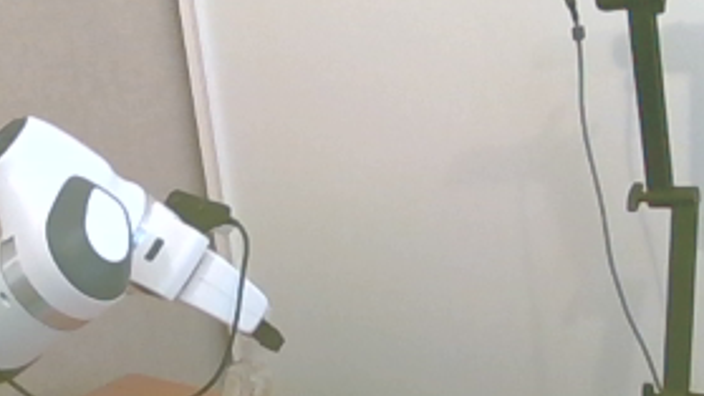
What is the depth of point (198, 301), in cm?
83.7
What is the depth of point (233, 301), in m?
0.848
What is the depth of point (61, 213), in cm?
74.3
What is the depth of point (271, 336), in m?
0.981
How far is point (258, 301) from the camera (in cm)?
86.1
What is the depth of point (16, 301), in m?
0.751
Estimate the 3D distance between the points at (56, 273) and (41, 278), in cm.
1.3
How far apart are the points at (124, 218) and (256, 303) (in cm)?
14.3
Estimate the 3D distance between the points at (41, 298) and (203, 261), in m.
0.151
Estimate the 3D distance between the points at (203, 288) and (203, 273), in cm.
1.3
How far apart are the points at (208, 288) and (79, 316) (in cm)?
11.9
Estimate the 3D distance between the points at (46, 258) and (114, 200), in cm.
8.2
